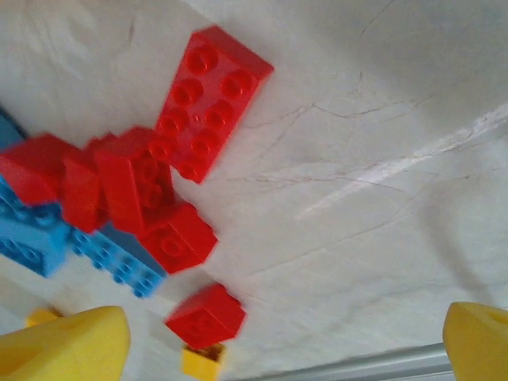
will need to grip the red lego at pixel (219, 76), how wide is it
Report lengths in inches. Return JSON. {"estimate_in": 1}
